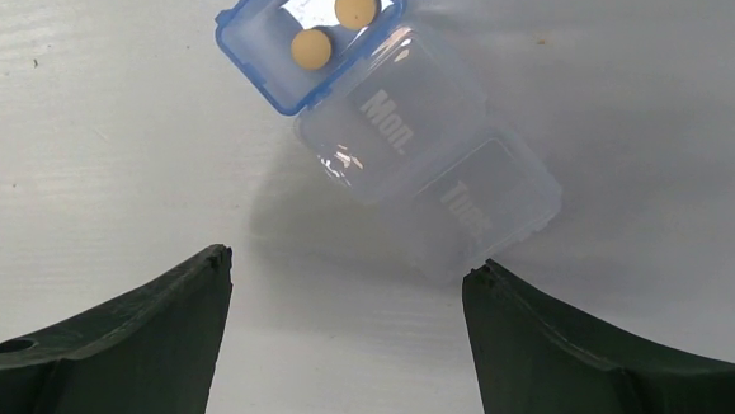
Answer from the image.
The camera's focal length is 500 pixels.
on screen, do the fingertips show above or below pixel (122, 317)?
Above
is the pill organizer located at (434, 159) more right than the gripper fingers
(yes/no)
Yes
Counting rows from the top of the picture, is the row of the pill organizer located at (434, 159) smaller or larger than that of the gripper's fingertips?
Smaller
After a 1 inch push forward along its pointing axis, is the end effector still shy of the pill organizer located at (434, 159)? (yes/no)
No
